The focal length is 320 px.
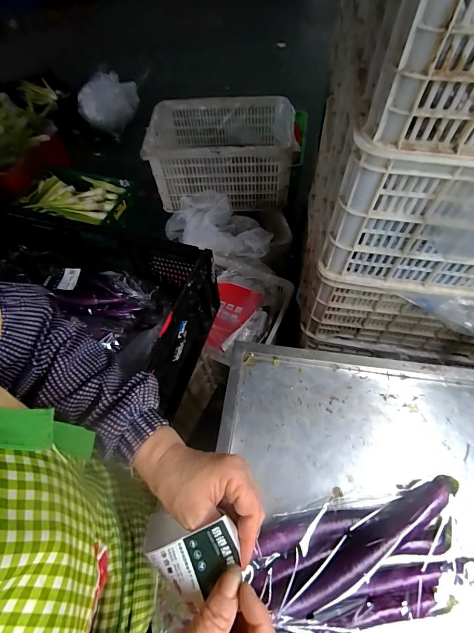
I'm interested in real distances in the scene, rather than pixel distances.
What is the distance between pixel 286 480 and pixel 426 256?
510 millimetres

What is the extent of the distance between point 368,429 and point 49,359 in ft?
1.471

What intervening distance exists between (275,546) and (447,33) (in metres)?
0.633

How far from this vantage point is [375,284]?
72.8cm

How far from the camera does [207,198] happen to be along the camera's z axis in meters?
1.406

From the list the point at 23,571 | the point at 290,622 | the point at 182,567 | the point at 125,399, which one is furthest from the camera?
the point at 290,622

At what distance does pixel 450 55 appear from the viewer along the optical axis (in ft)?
1.185

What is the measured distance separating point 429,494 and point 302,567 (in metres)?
0.182

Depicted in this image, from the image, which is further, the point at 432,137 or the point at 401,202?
the point at 401,202

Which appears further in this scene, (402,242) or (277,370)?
(402,242)

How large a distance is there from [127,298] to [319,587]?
0.663m

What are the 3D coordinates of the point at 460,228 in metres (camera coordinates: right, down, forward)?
(0.410, -0.163, 0.564)

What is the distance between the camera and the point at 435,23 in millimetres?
340

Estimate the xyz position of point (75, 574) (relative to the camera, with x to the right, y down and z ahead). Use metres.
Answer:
(-0.093, 0.148, 0.195)

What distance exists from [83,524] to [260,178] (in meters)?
1.430

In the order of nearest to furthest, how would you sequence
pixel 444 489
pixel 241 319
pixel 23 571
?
pixel 23 571, pixel 444 489, pixel 241 319

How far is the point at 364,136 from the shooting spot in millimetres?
481

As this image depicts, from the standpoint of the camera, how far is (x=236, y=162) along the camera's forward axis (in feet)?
4.336

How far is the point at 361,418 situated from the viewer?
19.97 inches

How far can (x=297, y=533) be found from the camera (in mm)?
407

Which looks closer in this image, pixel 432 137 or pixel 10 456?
pixel 10 456

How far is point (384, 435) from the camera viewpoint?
0.494 metres

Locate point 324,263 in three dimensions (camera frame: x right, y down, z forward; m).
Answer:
(0.213, -0.131, 0.757)
